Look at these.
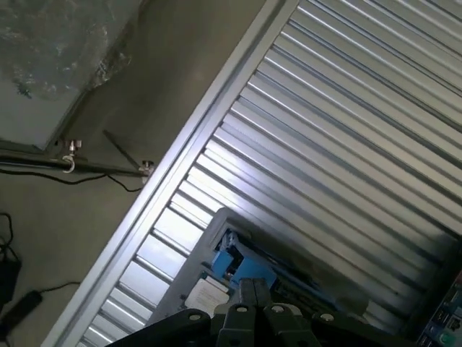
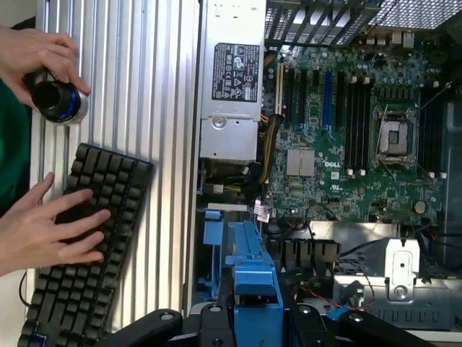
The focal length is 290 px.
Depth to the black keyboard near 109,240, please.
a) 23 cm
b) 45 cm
b

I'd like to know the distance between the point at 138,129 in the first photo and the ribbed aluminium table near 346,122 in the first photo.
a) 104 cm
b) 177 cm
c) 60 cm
a

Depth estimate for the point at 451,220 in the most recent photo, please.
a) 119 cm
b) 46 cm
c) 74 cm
b

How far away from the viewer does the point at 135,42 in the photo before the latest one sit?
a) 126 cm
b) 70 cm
a

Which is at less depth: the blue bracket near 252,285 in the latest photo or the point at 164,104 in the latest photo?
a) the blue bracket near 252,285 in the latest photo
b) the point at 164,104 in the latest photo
a

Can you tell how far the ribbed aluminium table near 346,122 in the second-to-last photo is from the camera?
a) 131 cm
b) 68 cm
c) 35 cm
c

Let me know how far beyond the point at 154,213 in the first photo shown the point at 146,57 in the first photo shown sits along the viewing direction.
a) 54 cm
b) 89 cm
b

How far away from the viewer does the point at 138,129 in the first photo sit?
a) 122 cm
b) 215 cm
a

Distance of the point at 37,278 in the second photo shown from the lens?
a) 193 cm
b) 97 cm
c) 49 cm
c

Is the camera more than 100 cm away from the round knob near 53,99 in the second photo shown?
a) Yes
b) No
b

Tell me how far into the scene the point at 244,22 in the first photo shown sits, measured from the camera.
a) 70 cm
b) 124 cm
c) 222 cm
b

